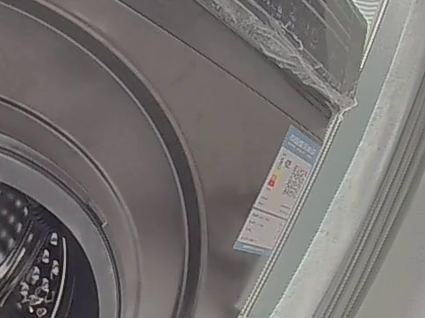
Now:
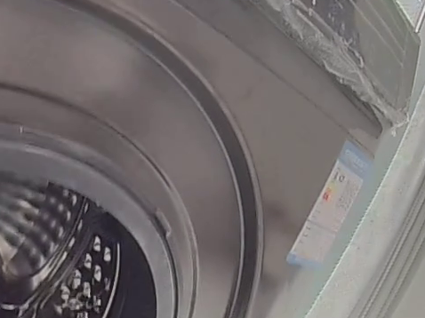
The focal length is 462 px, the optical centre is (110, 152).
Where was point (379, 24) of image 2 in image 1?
[321, 7]
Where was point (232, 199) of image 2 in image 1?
[172, 187]
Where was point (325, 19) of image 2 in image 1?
[260, 2]
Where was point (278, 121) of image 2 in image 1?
[216, 106]
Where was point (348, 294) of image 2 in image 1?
[318, 281]
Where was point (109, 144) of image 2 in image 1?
[37, 133]
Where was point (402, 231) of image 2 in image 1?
[370, 217]
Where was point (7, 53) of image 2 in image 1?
out of view
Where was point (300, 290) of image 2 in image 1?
[253, 278]
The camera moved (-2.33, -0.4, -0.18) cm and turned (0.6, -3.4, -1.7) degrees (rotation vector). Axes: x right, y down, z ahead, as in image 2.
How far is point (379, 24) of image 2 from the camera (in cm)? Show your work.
Match in image 1: (321, 7)
Lens distortion: too large to triangulate
Depth ~ 31.8 cm
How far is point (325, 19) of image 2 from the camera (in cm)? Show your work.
Match in image 1: (260, 2)
Lens distortion: too large to triangulate
Depth ~ 27.5 cm
